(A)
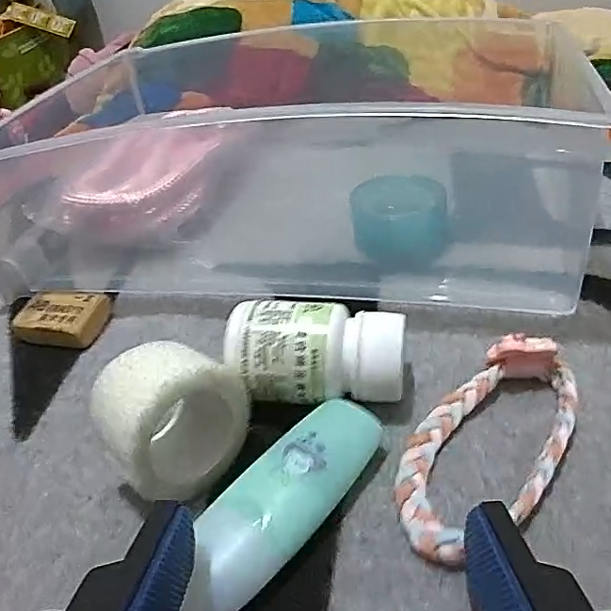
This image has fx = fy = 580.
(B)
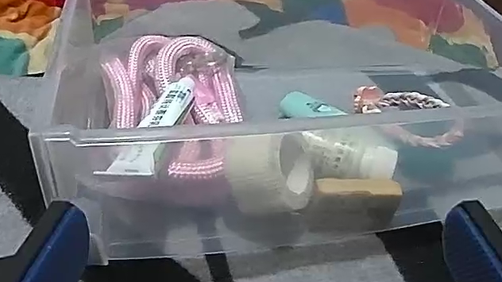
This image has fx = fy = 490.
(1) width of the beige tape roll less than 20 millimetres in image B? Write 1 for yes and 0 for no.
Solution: 0
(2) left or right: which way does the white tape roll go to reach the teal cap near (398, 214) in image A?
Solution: right
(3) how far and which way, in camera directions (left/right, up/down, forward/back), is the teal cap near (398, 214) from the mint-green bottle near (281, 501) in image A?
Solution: right: 33 millimetres, up: 79 millimetres and forward: 39 millimetres
